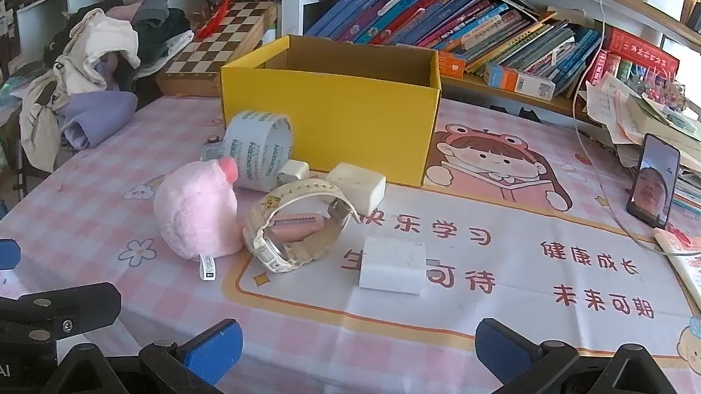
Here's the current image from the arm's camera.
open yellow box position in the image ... (335, 122)
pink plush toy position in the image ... (197, 214)
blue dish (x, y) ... Not in frame.
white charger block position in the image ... (394, 265)
